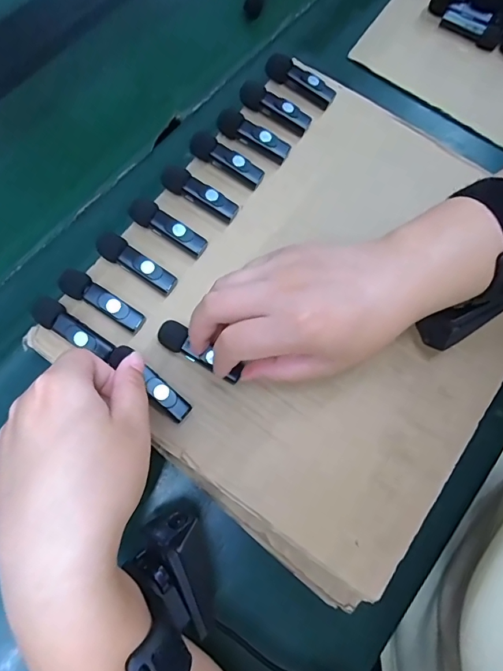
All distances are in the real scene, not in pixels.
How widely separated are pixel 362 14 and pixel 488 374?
41.7 cm

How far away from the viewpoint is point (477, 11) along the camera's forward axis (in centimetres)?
49.0

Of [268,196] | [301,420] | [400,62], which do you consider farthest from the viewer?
[400,62]

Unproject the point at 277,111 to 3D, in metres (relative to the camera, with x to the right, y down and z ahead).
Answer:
(0.020, -0.185, 0.366)

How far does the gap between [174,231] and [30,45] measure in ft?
1.542

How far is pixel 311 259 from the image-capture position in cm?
26.0

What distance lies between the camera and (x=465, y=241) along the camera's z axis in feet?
0.848

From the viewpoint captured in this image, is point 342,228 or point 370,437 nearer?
point 370,437

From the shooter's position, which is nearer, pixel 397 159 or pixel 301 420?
pixel 301 420

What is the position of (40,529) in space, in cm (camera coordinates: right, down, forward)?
(-8.4, 7.7, 16.0)

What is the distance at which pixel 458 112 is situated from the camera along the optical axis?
0.504m

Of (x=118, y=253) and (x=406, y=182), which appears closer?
(x=118, y=253)

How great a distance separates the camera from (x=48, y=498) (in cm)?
16.5

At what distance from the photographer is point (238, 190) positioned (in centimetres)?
35.3

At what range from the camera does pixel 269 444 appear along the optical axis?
0.973ft

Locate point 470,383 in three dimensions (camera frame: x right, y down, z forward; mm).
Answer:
(159, 36, 332)

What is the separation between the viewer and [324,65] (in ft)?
1.575

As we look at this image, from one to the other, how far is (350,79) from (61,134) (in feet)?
1.016

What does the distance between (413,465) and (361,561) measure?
0.075 metres

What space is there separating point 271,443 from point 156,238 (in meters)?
0.175

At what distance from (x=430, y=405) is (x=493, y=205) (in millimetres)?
139

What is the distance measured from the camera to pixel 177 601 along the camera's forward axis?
0.223 metres

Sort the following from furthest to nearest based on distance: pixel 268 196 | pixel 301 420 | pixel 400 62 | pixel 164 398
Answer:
pixel 400 62 > pixel 268 196 > pixel 301 420 > pixel 164 398
